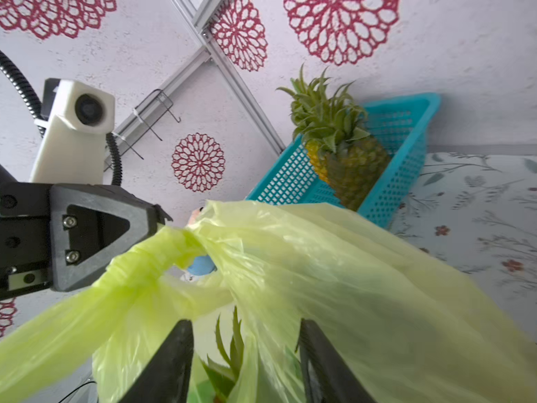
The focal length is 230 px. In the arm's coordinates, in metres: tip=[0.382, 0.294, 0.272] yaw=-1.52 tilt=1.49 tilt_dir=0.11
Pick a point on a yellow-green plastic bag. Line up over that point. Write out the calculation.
Yellow-green plastic bag: at (147, 258)
Where the gripper would land: (279, 361)
Error right in the picture ≈ -0.033 m
Error up in the picture ≈ 0.029 m
Picture right, in the arm's axes = (cos(yaw), sin(yaw)) = (cos(-1.52), sin(-1.52)) = (0.051, -0.999)
Picture up, in the arm's axes = (-sin(yaw), cos(yaw)) = (0.999, 0.051)
Move = error right * picture right + error up * picture up = -0.033 * (0.051, -0.999) + 0.029 * (0.999, 0.051) = (0.027, 0.034) m
Target = tip + move = (0.382, 0.294) + (0.027, 0.034) = (0.409, 0.328) m
Distance to move = sqrt(0.027^2 + 0.034^2) = 0.043 m
Lined up before moving (within 0.02 m)? 0.043 >= 0.02, so no
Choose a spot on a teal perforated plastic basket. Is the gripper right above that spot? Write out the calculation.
Teal perforated plastic basket: at (398, 168)
Where the gripper would land: (279, 361)
Error right in the picture ≈ 0.136 m
Error up in the picture ≈ 0.222 m
Picture right, in the arm's axes = (cos(yaw), sin(yaw)) = (cos(-1.52), sin(-1.52)) = (0.051, -0.999)
Picture up, in the arm's axes = (-sin(yaw), cos(yaw)) = (0.999, 0.051)
Move = error right * picture right + error up * picture up = 0.136 * (0.051, -0.999) + 0.222 * (0.999, 0.051) = (0.229, -0.125) m
Target = tip + move = (0.382, 0.294) + (0.229, -0.125) = (0.611, 0.169) m
Distance to move = sqrt(0.229^2 + (-0.125)^2) = 0.261 m
Lined up (within 0.02 m)? 0.261 >= 0.02, so no
